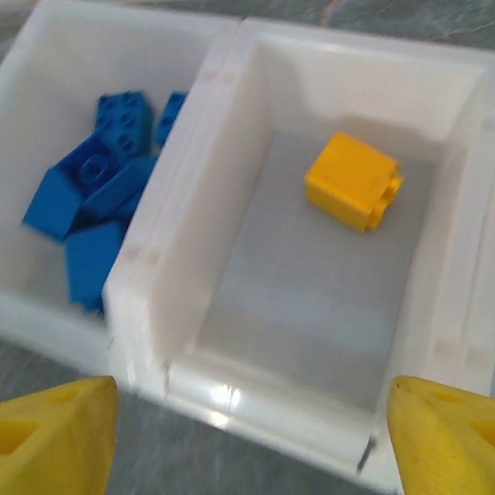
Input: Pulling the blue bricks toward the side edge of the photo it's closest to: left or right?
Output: Left
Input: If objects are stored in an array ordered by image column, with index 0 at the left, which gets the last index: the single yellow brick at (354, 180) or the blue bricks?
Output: The single yellow brick
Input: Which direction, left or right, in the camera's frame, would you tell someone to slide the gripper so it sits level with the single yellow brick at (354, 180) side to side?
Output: Right
